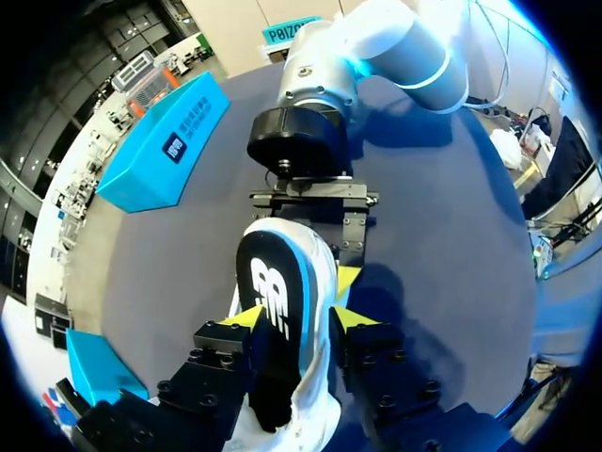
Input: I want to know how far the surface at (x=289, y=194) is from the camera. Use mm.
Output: Maybe 184 mm.
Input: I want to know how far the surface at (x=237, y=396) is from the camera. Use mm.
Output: Maybe 48 mm.
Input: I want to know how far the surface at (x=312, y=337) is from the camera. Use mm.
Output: Maybe 107 mm.
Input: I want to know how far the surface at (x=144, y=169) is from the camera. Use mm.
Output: Maybe 271 mm.
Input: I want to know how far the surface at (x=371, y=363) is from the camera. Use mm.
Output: Maybe 62 mm.
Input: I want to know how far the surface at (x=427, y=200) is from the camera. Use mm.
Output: Maybe 220 mm.
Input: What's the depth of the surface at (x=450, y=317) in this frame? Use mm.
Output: Looks like 159 mm.
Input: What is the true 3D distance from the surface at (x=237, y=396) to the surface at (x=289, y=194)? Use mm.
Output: I'd say 164 mm.
